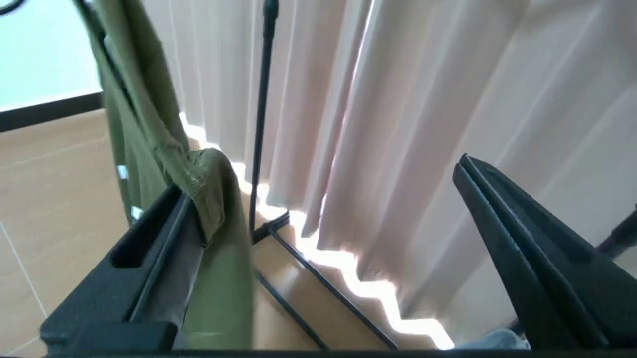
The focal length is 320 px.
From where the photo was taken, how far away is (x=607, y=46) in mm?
487

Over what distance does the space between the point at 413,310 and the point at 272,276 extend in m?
0.484

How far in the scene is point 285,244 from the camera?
1256mm

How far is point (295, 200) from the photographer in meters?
1.297

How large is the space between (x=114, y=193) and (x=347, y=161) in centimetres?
97.3

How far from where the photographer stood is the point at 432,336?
3.439 feet

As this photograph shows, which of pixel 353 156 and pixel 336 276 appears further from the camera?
pixel 336 276

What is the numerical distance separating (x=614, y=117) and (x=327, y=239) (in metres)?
0.863

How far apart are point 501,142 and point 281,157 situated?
0.733 meters

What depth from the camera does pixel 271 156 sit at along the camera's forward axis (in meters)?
1.238

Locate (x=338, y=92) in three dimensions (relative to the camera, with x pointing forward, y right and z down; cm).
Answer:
(88.0, 5.6, -23.7)

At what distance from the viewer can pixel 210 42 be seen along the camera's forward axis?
3.843 feet

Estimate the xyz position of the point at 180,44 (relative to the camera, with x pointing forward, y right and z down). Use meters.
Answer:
(1.305, -0.552, -0.550)

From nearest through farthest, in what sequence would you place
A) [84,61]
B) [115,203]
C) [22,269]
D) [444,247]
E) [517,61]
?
1. [517,61]
2. [444,247]
3. [22,269]
4. [115,203]
5. [84,61]

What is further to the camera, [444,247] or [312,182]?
[312,182]

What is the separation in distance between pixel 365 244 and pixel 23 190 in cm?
132.4

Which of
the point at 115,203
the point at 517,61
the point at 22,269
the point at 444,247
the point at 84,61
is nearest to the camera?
the point at 517,61

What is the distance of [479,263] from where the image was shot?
830 millimetres

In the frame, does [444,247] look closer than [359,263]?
Yes

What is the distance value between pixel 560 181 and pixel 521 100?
0.179 meters

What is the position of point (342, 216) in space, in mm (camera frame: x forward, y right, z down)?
(1102, 83, 119)

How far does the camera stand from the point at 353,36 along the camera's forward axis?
0.766 meters

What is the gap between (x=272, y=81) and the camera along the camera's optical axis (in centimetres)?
101.2
